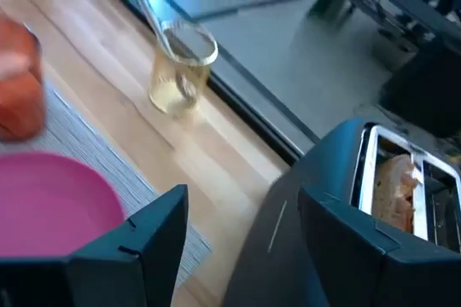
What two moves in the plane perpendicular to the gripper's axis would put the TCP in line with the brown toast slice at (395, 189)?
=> 120 millimetres to the right; 42 millimetres down
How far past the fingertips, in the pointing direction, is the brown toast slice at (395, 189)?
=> 89 millimetres
